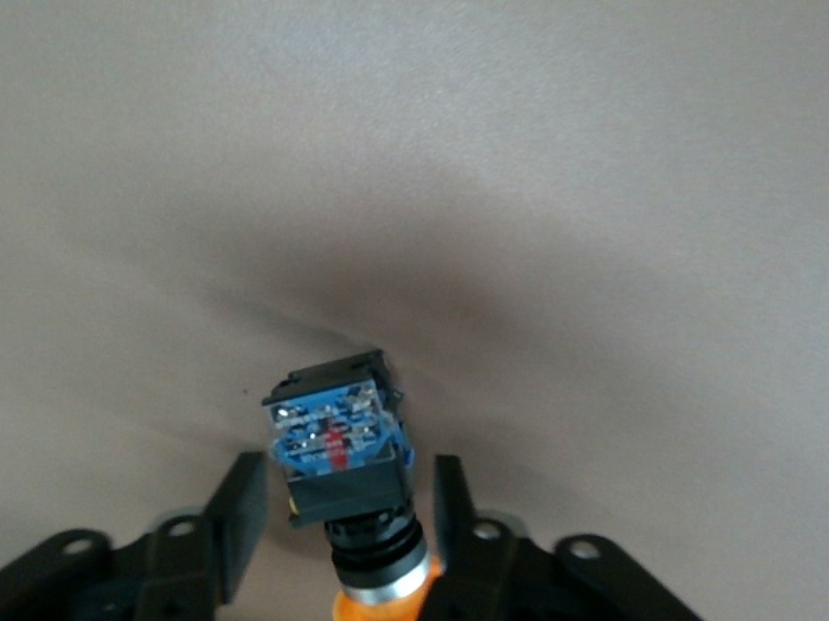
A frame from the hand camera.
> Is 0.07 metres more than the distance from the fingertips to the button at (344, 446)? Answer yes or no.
Yes
